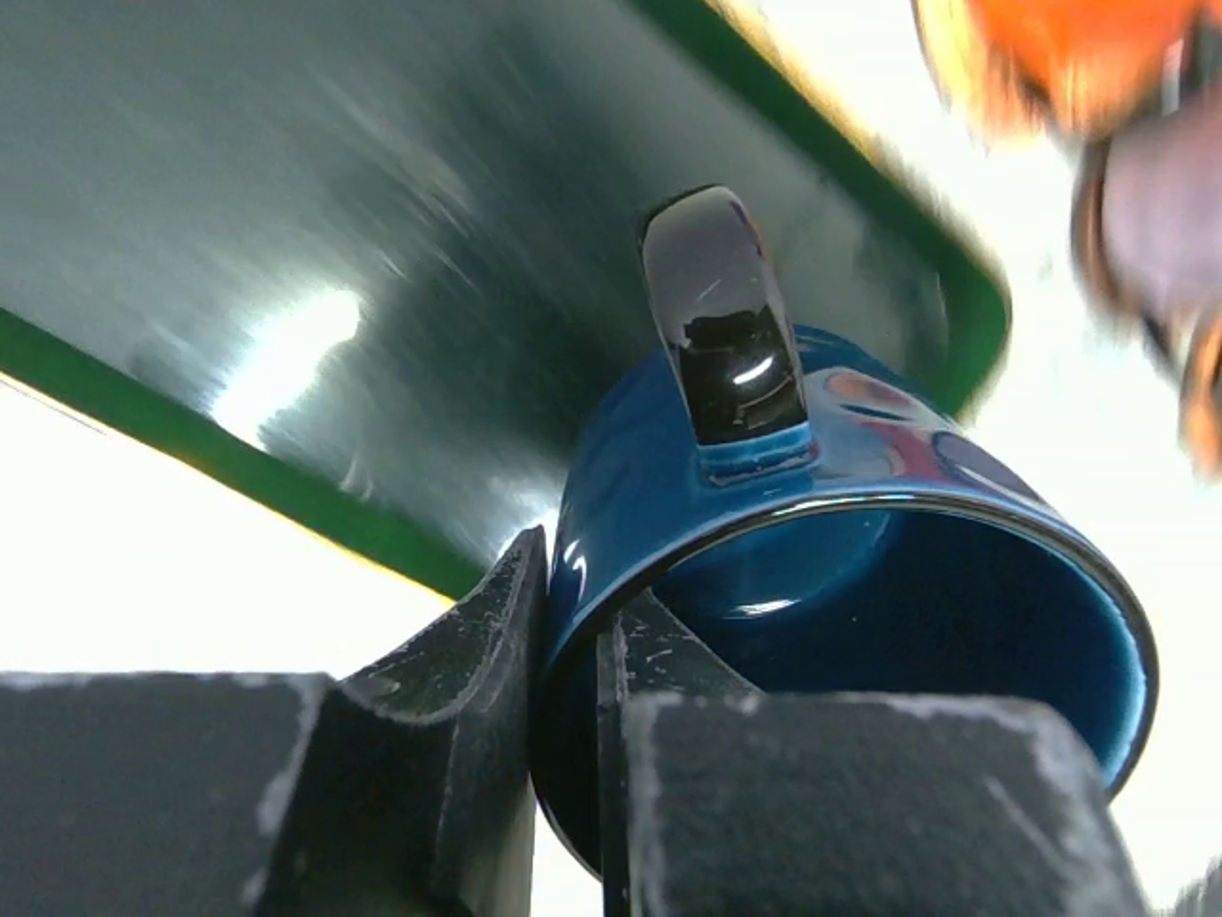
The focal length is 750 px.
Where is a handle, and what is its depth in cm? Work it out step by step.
Position in the image: (715, 297)
Edge pixels: (681, 197), (770, 465)
Span in pixels = √((770 - 681)² + (465 - 197)²) = 282 px
True span ≈ 3.8 cm
Depth = focal length · true span / span in pixels = 750 · 3.8 / 282 = 10.1 cm
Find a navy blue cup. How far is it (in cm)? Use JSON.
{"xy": [760, 478], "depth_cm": 10.0}
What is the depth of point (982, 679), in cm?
14.8
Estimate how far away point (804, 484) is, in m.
0.097
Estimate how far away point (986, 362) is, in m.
0.260
